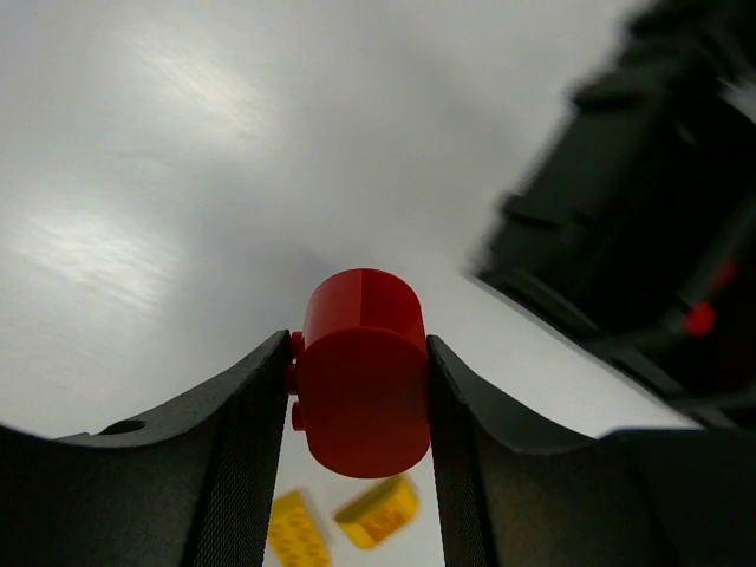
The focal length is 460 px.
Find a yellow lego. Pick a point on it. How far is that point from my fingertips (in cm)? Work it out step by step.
Where the fingertips would meet: at (357, 341), depth: about 14.9 cm
Yellow lego: at (295, 540), depth: about 32.7 cm
Forward = object depth - fingertip depth = 32.7 - 14.9 = 17.8 cm
Right of the fingertips: about -5.1 cm
Down from the fingertips: about 16.4 cm
Straight-line distance = sqrt(forward^2 + right^2 + down^2) = sqrt(17.8^2 + (-5.1)^2 + 16.4^2) = 24.7 cm
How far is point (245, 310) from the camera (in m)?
0.29
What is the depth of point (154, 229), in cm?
26.3
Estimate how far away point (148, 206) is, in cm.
25.9
